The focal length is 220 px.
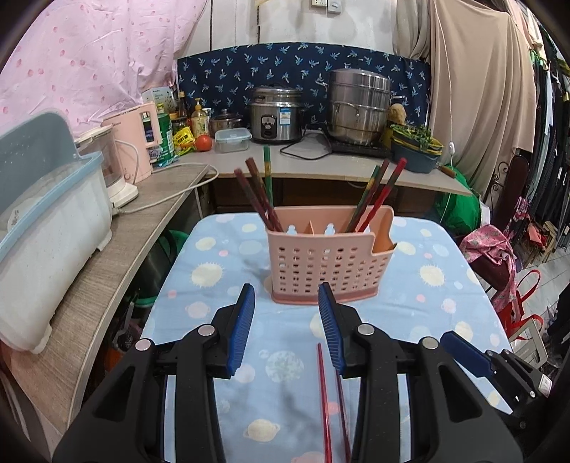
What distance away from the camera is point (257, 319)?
1.059 ft

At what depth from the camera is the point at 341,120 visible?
801 mm

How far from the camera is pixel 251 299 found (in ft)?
0.388

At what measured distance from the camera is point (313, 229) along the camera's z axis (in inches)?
12.99

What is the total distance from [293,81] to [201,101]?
0.545 m

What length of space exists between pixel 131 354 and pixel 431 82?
143.4 cm

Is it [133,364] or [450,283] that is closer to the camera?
[133,364]

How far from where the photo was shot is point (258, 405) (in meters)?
0.215

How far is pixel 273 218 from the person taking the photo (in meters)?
0.293

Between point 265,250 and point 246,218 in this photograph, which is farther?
point 246,218

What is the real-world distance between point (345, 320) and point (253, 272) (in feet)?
1.075

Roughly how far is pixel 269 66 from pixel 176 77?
0.549 meters

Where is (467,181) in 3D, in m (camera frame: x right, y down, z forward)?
(1.232, -0.339, 1.081)

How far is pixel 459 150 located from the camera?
3.203 feet

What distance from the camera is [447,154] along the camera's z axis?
83.1 cm

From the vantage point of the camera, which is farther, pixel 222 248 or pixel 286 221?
pixel 222 248

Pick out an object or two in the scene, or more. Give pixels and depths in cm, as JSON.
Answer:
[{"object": "worktop", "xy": [445, 285], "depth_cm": 35.4}]

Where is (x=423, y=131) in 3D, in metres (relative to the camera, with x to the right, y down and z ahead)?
(0.529, -0.382, 0.656)
